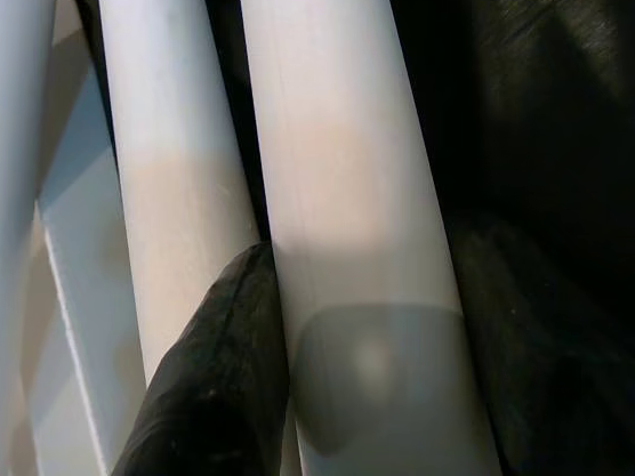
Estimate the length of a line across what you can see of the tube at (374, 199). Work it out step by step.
Actual size ≈ 3.2 cm
Endpoints: (269, 215), (434, 191)
Size in the image = sqrt((434 - 269)^2 + (215 - 191)^2) = 167 px
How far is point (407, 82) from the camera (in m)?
0.094
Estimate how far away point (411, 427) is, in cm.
7.2
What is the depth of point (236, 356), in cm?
6.2
